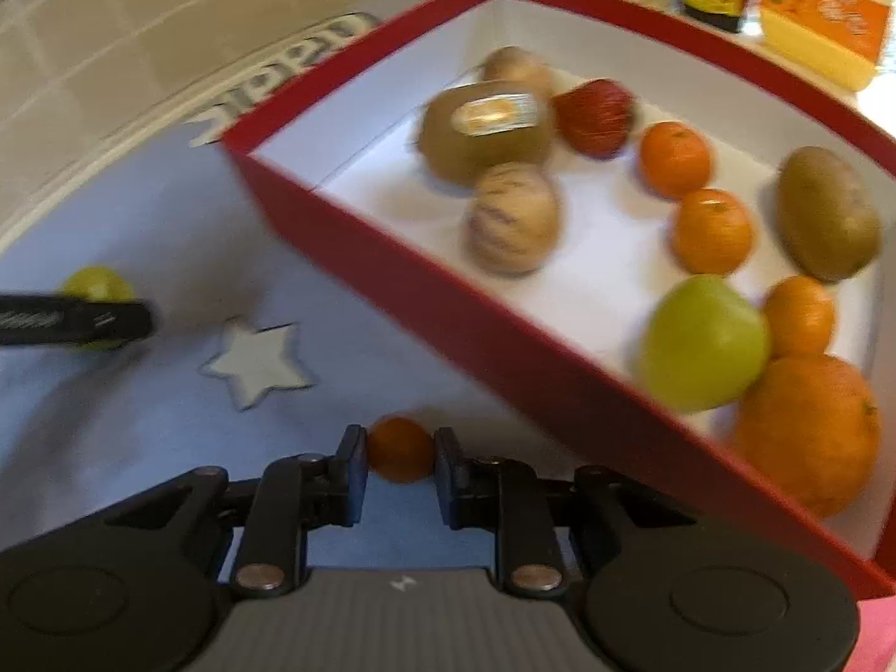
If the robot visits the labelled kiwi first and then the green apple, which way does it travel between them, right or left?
right
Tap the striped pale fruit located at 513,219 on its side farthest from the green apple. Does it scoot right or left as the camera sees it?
right
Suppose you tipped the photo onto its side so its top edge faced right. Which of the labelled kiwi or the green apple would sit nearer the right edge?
the labelled kiwi
